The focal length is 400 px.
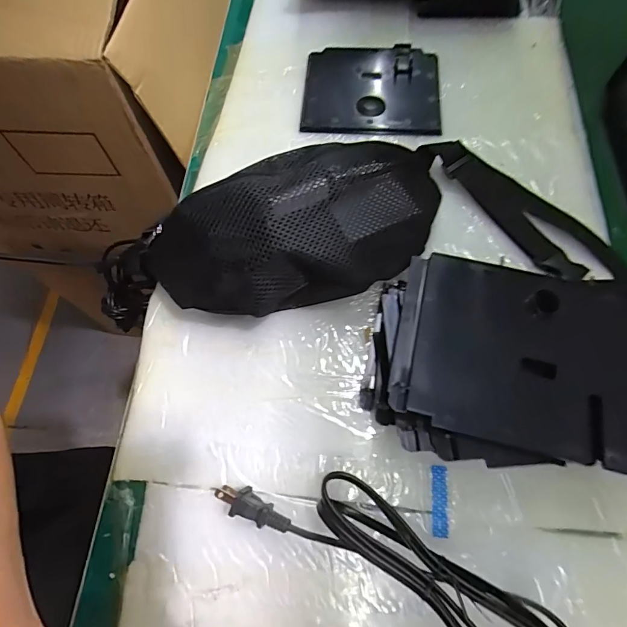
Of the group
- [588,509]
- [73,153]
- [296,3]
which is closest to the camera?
[588,509]

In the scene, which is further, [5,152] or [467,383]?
[5,152]

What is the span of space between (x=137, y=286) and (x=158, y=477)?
0.719ft

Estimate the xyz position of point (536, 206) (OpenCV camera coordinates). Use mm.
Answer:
(222, -106, 398)

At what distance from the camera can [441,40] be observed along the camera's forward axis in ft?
1.631

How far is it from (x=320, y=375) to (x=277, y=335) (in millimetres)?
54

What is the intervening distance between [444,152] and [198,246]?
0.884 ft

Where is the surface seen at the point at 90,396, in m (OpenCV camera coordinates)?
(-0.615, 0.230, 1.102)

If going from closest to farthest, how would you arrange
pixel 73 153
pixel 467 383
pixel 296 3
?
pixel 467 383, pixel 73 153, pixel 296 3

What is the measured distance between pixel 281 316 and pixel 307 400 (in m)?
0.080

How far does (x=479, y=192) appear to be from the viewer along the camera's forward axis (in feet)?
1.320

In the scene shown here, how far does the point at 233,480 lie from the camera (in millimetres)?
316

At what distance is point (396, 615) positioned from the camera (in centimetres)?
28.0

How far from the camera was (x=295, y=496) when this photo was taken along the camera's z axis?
311 mm

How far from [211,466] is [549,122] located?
493 mm

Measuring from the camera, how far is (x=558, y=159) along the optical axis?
16.84 inches

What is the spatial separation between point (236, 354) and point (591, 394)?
267 millimetres

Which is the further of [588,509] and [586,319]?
[588,509]

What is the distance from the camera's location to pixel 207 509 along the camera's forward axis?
1.016ft

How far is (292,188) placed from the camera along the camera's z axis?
31.1 centimetres

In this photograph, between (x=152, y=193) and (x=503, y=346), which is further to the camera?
(x=152, y=193)

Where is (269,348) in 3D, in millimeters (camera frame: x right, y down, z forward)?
(-39, 31, 355)

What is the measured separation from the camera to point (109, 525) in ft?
1.035
